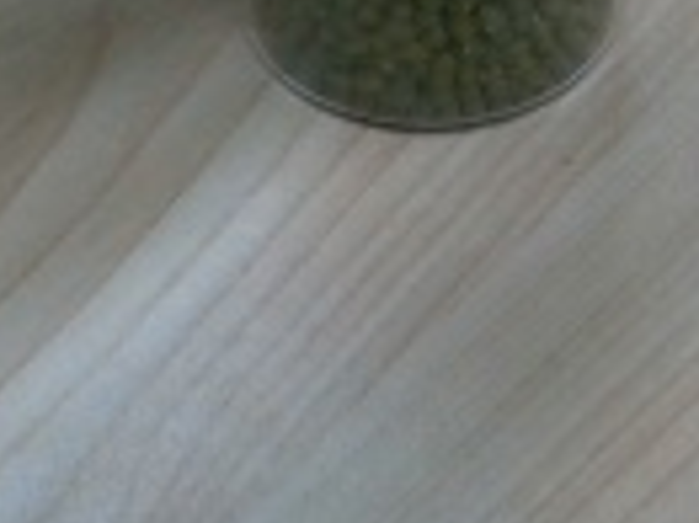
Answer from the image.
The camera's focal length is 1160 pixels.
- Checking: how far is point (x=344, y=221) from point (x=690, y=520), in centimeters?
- 4.7 centimeters
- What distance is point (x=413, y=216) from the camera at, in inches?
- 4.9 inches
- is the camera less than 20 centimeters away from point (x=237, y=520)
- Yes
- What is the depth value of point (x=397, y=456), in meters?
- 0.110 meters
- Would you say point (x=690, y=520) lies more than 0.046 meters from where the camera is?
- Yes
